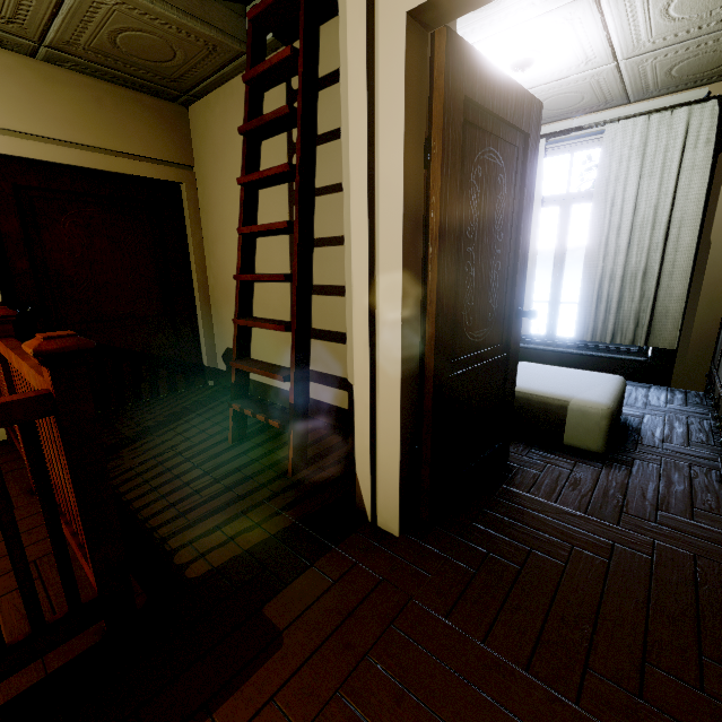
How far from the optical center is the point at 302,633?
130 centimetres

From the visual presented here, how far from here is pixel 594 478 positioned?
87.3 inches

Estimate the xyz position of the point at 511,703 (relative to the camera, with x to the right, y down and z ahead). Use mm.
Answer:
(449, 1025, 1083)

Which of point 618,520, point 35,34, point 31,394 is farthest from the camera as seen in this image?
point 35,34

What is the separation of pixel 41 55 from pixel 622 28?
13.4 feet

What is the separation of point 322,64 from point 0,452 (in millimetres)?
3556

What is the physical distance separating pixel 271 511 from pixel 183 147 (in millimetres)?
3519

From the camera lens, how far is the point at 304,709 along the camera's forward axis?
1075mm

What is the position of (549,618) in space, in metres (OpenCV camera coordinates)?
(0.70, 0.95, 1.34)

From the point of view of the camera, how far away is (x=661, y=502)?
1989 millimetres

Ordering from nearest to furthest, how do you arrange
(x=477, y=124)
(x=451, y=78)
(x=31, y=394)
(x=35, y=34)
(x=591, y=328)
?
(x=31, y=394), (x=451, y=78), (x=477, y=124), (x=35, y=34), (x=591, y=328)

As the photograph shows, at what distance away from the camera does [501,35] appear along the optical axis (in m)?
2.49

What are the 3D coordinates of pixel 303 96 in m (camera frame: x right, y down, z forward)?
(-0.32, -1.48, 2.02)

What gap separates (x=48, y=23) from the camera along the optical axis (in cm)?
229

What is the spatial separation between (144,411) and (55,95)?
8.55ft

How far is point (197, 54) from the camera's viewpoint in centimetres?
265

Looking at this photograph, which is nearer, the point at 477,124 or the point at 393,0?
the point at 393,0

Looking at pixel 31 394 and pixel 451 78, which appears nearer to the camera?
pixel 31 394

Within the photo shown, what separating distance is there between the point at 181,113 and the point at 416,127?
321cm

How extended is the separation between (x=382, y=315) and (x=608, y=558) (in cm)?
148

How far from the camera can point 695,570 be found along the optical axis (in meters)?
1.55

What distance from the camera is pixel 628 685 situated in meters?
1.13

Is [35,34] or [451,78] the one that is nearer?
[451,78]
